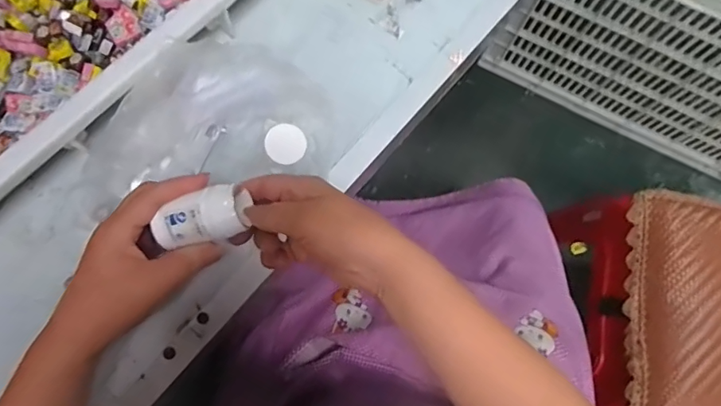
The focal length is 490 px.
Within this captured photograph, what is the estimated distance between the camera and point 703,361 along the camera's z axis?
1.820 ft

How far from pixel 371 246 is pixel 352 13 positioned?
11.18 inches

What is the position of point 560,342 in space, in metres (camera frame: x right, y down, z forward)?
(0.199, 0.139, 0.482)

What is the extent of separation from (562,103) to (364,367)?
98.5 cm

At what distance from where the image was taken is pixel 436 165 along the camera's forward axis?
3.655ft

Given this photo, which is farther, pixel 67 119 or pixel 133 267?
pixel 67 119

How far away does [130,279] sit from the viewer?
0.328 meters

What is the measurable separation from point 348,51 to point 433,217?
26.0 cm

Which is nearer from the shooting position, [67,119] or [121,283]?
[121,283]

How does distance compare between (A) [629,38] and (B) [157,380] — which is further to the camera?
(A) [629,38]

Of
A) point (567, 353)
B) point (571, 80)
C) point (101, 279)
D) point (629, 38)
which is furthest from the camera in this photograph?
point (571, 80)

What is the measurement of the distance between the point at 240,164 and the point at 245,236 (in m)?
0.112

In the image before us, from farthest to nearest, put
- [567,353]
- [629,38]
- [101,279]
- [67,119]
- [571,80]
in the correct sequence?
1. [571,80]
2. [629,38]
3. [567,353]
4. [67,119]
5. [101,279]

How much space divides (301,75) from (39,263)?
0.942 feet

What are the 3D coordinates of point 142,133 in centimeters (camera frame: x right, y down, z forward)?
(-18.3, -5.8, 40.8)

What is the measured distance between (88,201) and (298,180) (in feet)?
0.640

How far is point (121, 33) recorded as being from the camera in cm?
41.6

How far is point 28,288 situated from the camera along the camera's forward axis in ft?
1.395

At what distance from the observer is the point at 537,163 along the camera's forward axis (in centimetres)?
111.3

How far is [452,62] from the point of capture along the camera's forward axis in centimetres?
49.5

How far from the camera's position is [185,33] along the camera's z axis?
0.412m

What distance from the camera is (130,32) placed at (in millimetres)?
419

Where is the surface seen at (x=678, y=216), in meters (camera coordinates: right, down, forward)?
(0.386, 0.017, 0.589)
